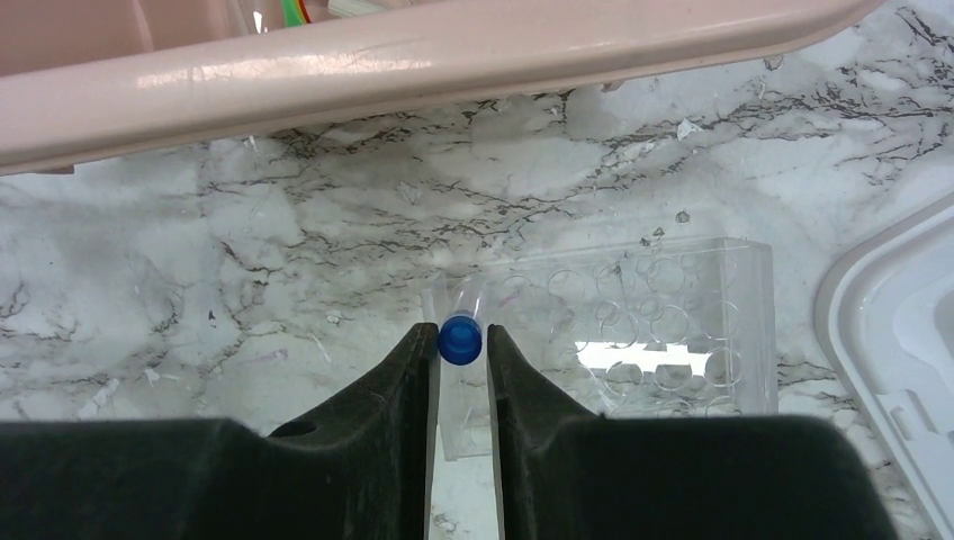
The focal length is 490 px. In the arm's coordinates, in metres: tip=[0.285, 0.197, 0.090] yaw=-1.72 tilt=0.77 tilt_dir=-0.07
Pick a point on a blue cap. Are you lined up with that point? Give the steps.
Blue cap: at (460, 339)
Going straight down, the gripper lands at: (462, 334)
Gap right in the image ≈ 0.002 m
Gap up in the image ≈ 0.002 m
Image right, in the arm's axes = (cos(yaw), sin(yaw)) = (cos(-1.72), sin(-1.72)) = (-0.149, -0.989)
Image up, in the arm's axes = (-sin(yaw), cos(yaw)) = (0.989, -0.149)
Move = gap right · image right + gap up · image up = 0.002 · (-0.149, -0.989) + 0.002 · (0.989, -0.149) = (0.002, -0.002) m
Target = tip + move = (0.285, 0.197) + (0.002, -0.002) = (0.287, 0.195) m
Length of the move = √(0.002² + (-0.002)²) = 0.003 m
Lined up (within 0.02 m)? 0.003 < 0.02, so yes
